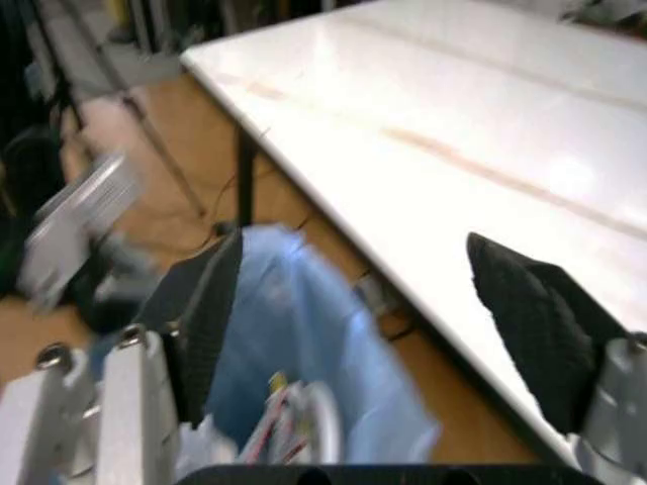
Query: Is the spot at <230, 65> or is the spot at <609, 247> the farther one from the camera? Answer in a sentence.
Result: It would be the spot at <230, 65>.
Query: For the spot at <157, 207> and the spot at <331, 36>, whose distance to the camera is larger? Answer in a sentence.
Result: My answer is the spot at <157, 207>.
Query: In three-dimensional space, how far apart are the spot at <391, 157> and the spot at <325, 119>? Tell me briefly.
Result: Looks like 10.8 cm.
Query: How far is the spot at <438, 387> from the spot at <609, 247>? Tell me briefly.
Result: About 86.6 cm.
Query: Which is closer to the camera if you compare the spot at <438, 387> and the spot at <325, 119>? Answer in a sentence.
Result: I'd say the spot at <325, 119>.
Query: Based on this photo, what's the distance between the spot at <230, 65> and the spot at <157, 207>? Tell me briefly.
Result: About 121.8 cm apart.
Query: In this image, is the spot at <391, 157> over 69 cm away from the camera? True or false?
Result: false
